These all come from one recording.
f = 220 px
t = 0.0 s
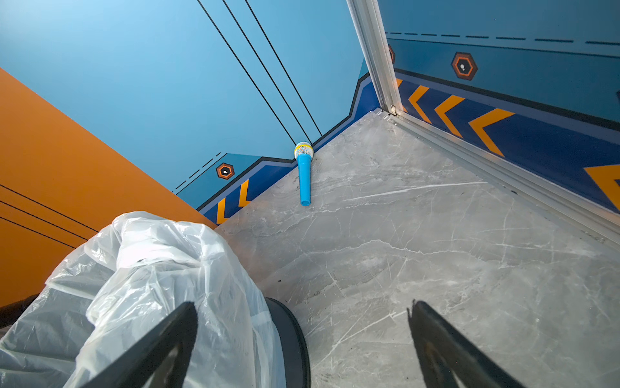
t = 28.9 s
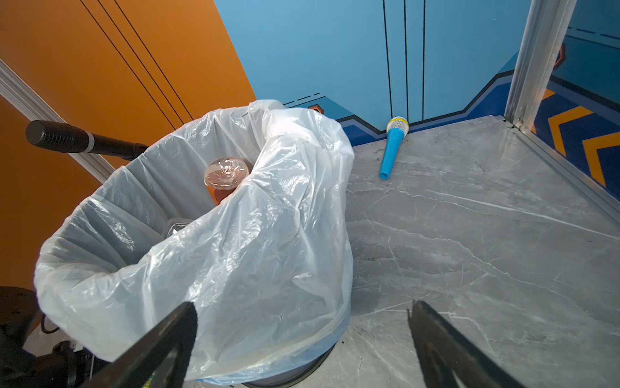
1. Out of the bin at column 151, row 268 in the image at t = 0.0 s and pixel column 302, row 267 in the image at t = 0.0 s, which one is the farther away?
pixel column 302, row 267 in the image at t = 0.0 s
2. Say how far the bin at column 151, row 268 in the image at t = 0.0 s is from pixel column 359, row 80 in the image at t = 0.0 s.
22.3 inches
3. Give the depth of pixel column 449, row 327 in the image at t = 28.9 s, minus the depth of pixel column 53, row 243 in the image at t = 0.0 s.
-18.0 inches
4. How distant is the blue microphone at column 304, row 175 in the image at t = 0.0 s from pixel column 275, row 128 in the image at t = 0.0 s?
5.4 inches
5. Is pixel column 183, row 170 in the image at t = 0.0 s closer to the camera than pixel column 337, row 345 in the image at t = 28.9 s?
no
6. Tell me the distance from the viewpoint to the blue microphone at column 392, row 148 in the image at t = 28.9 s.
19.6 inches
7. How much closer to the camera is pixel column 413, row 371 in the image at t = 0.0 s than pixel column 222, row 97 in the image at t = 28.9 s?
12.6 inches
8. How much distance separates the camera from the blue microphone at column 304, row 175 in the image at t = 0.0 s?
20.6 inches
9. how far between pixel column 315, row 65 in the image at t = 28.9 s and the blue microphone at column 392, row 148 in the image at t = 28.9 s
9.9 inches
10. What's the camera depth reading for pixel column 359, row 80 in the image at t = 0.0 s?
21.9 inches
